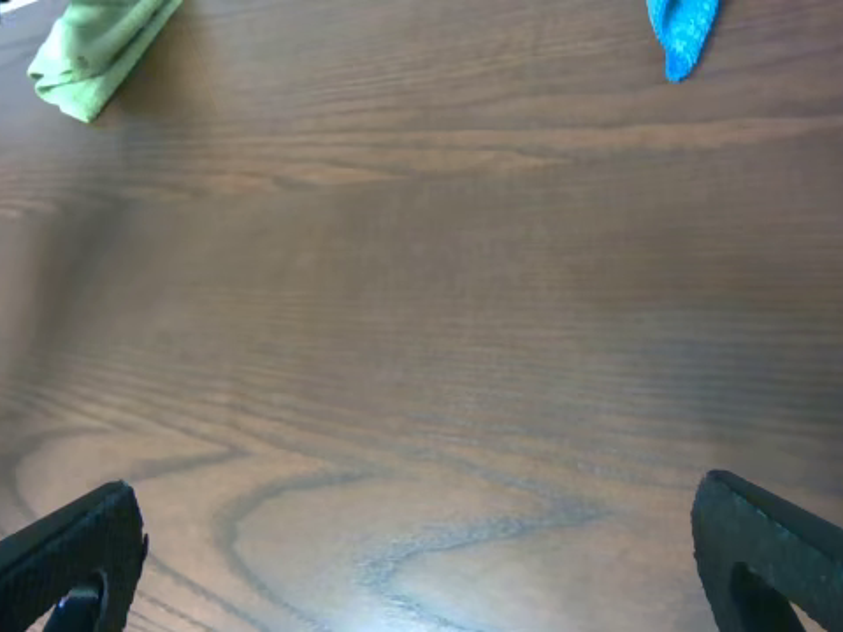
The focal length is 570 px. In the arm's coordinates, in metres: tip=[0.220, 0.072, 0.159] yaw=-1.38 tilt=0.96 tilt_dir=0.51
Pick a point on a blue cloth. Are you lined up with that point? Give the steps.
Blue cloth: at (677, 27)
Where the gripper would land, going straight down: (571, 567)
Offset right in the image ≈ 0.088 m
Offset up in the image ≈ 0.257 m
Image right, in the arm's axes = (cos(yaw), sin(yaw)) = (cos(-1.38), sin(-1.38)) = (0.190, -0.982)
Image up, in the arm's axes = (-sin(yaw), cos(yaw)) = (0.982, 0.190)
Move = offset right × image right + offset up × image up = 0.088 × (0.190, -0.982) + 0.257 × (0.982, 0.190) = (0.269, -0.038) m
Target = tip + move = (0.220, 0.072) + (0.269, -0.038) = (0.489, 0.034) m
Length of the move = √(0.269² + (-0.038)²) = 0.272 m
Lined up (within 0.02 m)? 0.272 ≥ 0.02, so no
